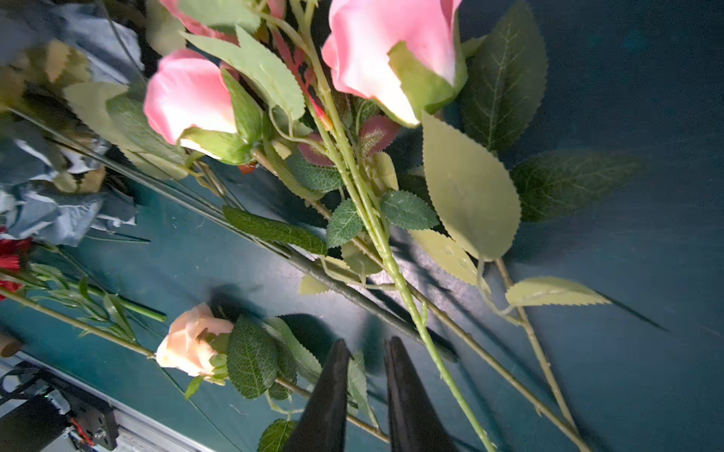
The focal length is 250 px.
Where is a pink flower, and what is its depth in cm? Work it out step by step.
Position in the image: (187, 101)
Edges: (144, 103), (226, 87)
Apparent span = sqrt((226 - 144)^2 + (103 - 87)^2) = 84 px
Actual span ≈ 4.3 cm
Distance = focal length * actual span / apparent span = 250 * 4.3 / 84 = 12.8 cm
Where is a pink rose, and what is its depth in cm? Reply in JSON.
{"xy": [182, 352], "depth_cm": 18.4}
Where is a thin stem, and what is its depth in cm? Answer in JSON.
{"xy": [283, 382], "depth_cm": 19.4}
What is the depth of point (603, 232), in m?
0.129
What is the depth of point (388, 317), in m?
0.165
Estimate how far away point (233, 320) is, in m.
0.224
